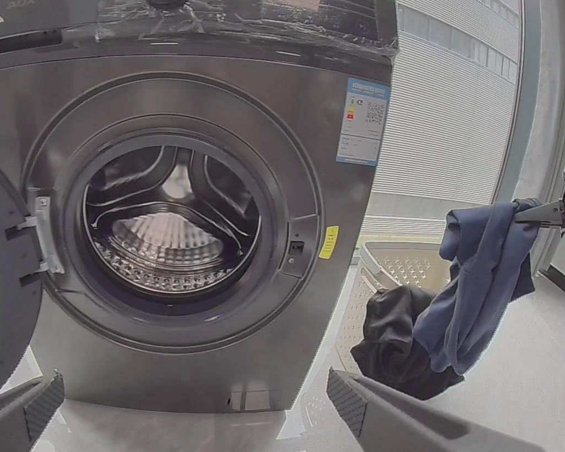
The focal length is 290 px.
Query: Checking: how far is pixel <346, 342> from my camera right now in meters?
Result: 0.816 metres
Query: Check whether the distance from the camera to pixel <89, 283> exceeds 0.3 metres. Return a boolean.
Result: true
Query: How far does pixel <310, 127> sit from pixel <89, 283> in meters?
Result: 0.400 metres
